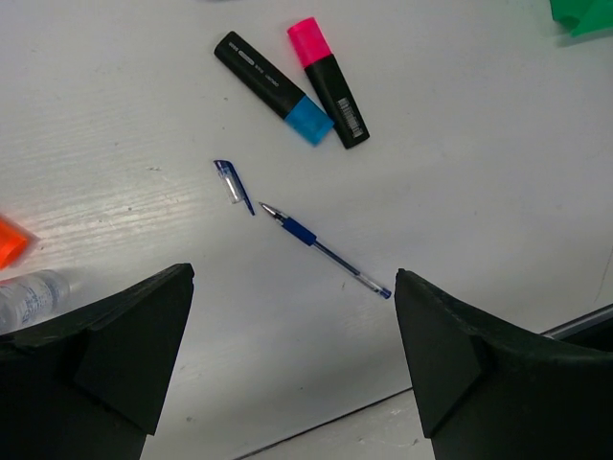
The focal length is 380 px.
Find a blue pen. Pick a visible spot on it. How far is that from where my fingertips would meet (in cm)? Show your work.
Where the fingertips would meet: at (291, 275), depth ≈ 14.9 cm
Blue pen: at (303, 234), depth ≈ 30.3 cm
Ahead = object depth - fingertip depth = 30.3 - 14.9 = 15.4 cm
Right of the fingertips ≈ 0.3 cm
Down from the fingertips ≈ -1.6 cm
Total distance = √(ahead² + right² + down²) = √(15.4² + 0.3² + (-1.6)²) = 15.5 cm
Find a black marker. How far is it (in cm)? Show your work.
Pixel: (250, 66)
Edges: (222, 40), (324, 134)
Apparent size = √((324 - 222)² + (134 - 40)²) = 139 px
Physical size ≈ 10.3 cm
Depth = focal length × physical size / apparent size = 380 × 10.3 / 139 = 28.2 cm
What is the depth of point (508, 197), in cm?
36.0
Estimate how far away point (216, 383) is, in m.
0.29
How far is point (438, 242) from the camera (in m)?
0.34
